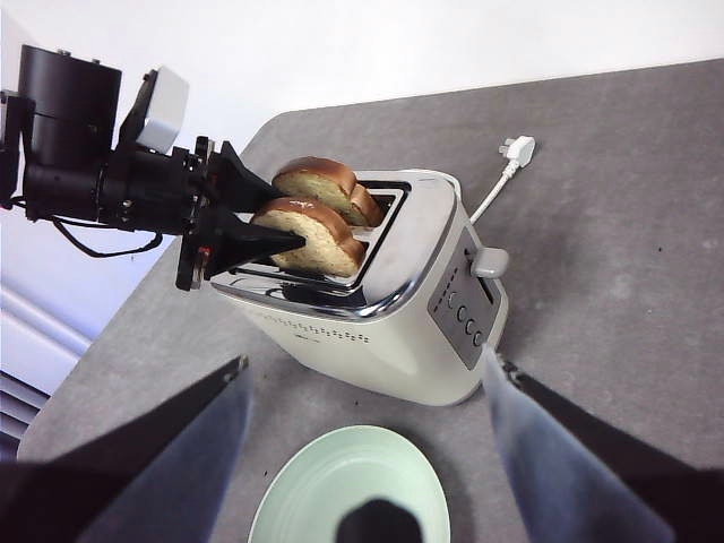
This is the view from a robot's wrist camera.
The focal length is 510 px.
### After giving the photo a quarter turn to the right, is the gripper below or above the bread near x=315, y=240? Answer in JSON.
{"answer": "below"}

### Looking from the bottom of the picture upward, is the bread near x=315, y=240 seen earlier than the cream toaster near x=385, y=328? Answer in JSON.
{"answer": "no"}

